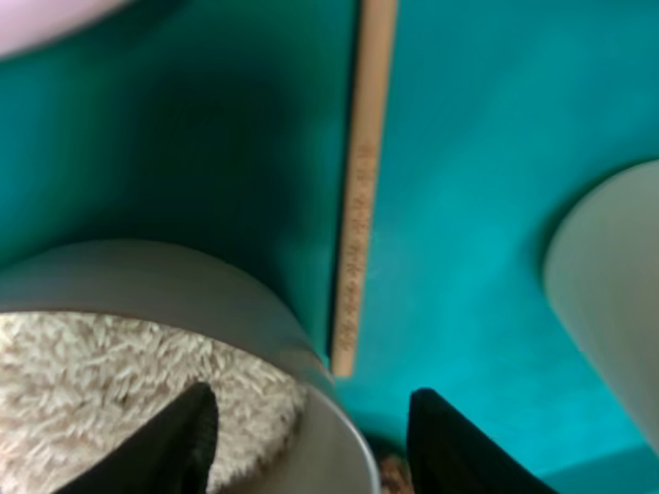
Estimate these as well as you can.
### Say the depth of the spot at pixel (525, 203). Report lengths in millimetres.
It's 123 mm away.

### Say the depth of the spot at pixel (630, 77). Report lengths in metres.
It's about 0.111 m away.

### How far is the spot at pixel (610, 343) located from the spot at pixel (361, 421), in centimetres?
I'd say 8.3 cm.

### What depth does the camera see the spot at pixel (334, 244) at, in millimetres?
Around 121 mm.

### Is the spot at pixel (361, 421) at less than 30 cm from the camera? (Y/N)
Y.

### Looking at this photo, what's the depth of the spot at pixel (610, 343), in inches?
It's about 4.2 in away.

